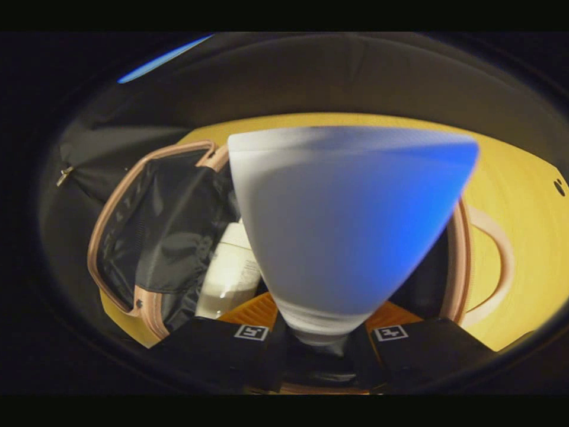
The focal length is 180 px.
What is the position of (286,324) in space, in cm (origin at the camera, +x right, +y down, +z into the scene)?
(-0.2, 7.5, 8.8)

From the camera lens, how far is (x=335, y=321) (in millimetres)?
70

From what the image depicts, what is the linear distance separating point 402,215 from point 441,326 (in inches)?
3.07

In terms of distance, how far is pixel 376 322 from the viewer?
2.90 inches

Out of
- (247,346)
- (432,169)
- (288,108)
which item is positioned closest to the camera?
(432,169)

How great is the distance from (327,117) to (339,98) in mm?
58

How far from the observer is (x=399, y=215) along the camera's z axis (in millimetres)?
39

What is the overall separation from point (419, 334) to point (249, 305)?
10.8cm

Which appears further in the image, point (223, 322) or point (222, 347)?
point (223, 322)

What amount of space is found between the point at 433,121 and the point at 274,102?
1.140 feet

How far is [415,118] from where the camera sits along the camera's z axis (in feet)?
0.77

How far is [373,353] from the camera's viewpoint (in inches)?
1.73

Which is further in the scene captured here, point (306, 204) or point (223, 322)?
point (223, 322)

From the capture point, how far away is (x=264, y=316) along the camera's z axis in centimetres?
9.3

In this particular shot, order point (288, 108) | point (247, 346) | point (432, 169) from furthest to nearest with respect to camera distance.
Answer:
point (288, 108) → point (247, 346) → point (432, 169)

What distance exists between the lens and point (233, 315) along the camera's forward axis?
9.1 centimetres

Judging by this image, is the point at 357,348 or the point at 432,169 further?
the point at 357,348

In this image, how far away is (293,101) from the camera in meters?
0.31

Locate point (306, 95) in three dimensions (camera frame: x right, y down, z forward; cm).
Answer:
(2.7, -27.6, 28.0)

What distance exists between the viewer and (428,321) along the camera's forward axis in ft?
0.17

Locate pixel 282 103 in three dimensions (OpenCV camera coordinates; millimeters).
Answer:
(-20, -280, 323)

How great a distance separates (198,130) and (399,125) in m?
0.58

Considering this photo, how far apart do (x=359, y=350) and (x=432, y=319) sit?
0.150 ft
